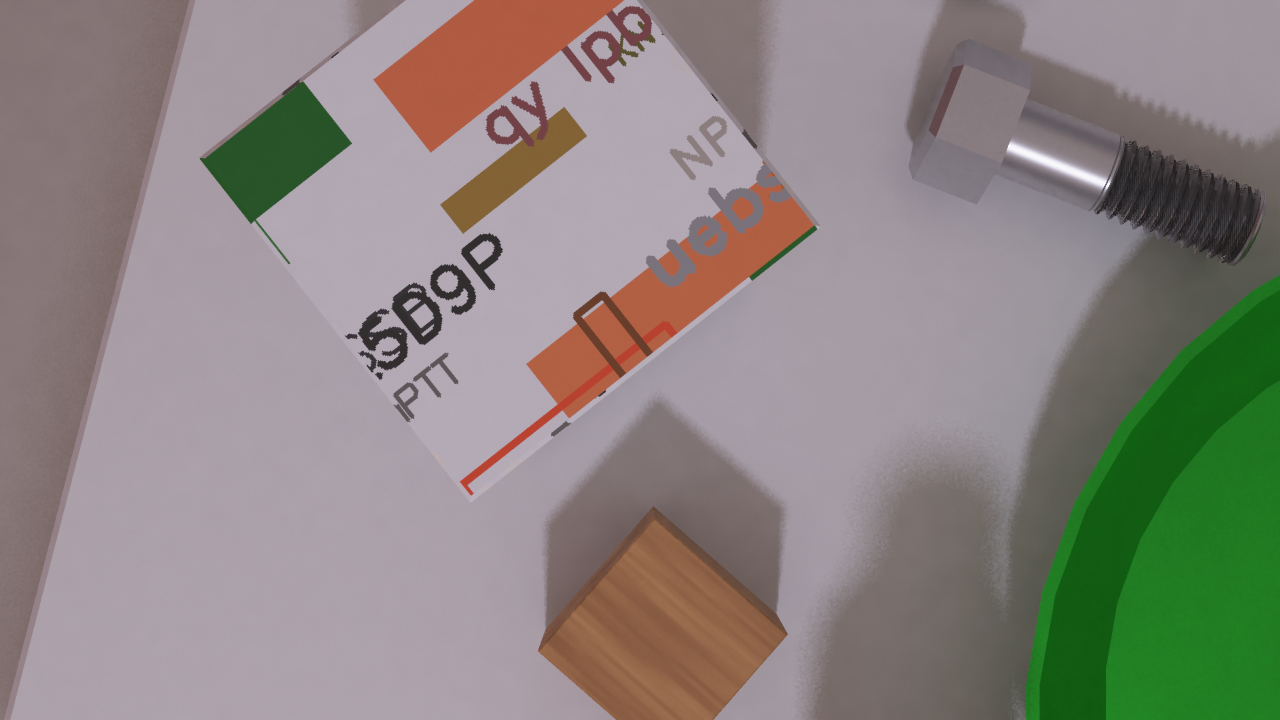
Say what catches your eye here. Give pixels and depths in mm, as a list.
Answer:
- box (508, 210): 323 mm

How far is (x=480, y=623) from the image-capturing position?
516 millimetres

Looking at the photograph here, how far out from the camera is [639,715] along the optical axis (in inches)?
18.74

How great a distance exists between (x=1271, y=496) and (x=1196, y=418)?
0.109 ft

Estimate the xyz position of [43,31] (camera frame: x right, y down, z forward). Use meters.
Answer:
(-0.395, -0.218, 1.398)

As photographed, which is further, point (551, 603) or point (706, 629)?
point (551, 603)

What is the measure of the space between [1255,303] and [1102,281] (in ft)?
0.169

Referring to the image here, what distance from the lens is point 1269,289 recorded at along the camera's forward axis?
471mm

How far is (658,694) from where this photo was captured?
1.562 feet

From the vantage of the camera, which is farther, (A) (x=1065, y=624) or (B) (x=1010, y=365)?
(B) (x=1010, y=365)

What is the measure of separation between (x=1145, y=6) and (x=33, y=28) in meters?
1.034

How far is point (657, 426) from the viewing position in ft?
1.694

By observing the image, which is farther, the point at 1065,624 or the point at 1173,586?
the point at 1173,586

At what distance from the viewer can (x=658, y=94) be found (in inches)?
12.72

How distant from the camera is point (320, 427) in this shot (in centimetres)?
51.6

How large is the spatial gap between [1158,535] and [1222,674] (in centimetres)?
3.7

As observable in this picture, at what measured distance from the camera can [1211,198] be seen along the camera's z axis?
49.3 cm

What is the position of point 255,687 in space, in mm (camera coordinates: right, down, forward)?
(-94, 80, 516)
